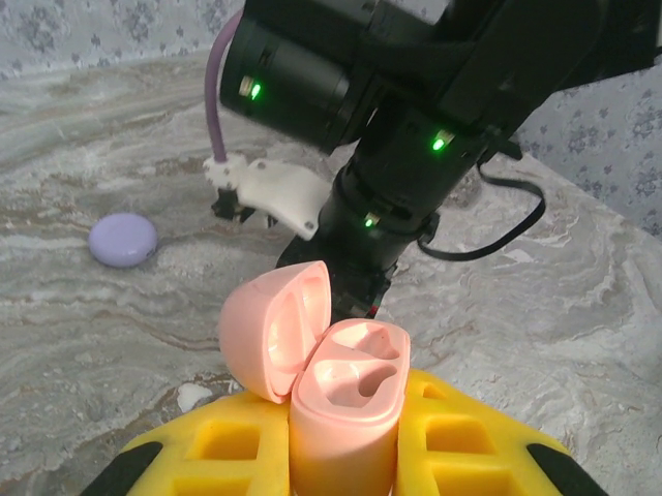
Pick the farther one: pixel (211,18) or pixel (197,391). -> pixel (211,18)
how far behind pixel (505,439), depth-wise, is pixel (150,282)? -> ~25.5 centimeters
Can you estimate how far pixel (51,245) is from pixel (505,439)? -> ~36.0 centimeters
I'd like the distance from the camera to pixel (403,277). -> ~38.9 centimeters
If I'm looking through this camera, how far away is pixel (1,273)? -> ~29.3 centimeters
Compute the depth of pixel (51,245) in camera coordinates. -> ~31.8 centimeters
how far away is pixel (403,277) from pixel (150,282) -> ~22.2 centimeters
